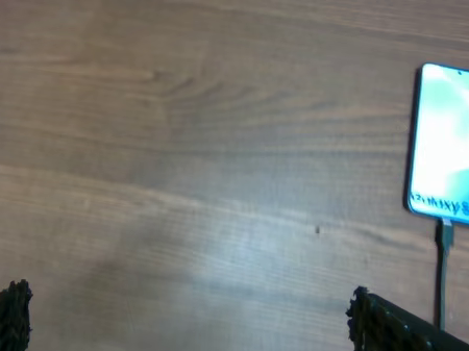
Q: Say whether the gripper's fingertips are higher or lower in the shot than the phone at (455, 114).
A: lower
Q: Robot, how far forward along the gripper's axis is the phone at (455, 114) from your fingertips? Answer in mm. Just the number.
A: 252
